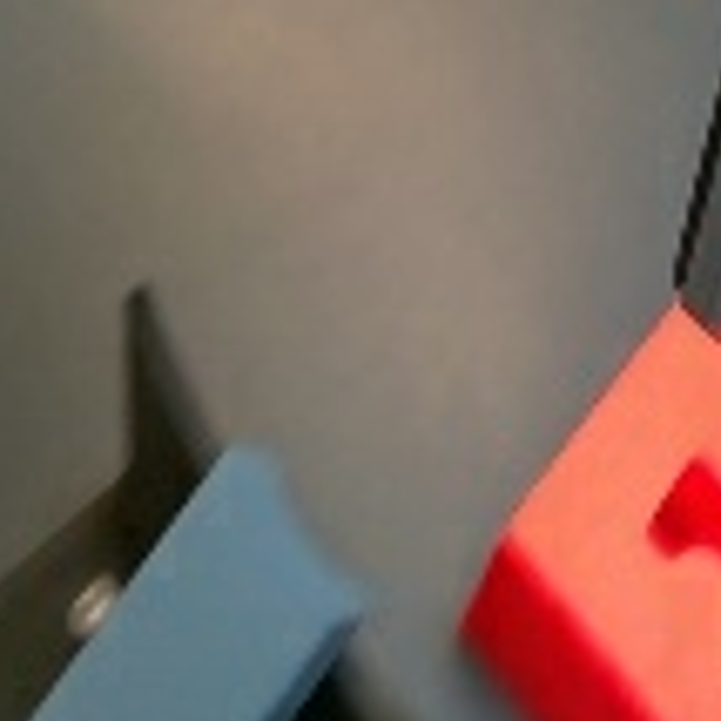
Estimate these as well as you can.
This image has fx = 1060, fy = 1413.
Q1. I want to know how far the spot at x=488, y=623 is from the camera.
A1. 30.2cm

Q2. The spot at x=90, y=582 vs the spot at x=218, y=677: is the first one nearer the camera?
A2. no

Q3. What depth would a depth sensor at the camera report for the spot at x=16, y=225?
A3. 34.6cm

